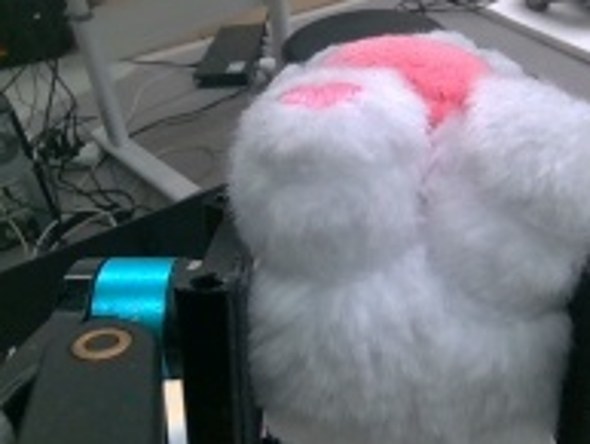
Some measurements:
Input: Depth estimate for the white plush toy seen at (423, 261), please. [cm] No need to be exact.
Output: 7 centimeters
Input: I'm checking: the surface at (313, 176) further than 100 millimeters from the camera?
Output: Nope
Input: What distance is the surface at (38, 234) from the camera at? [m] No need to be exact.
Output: 1.63 meters
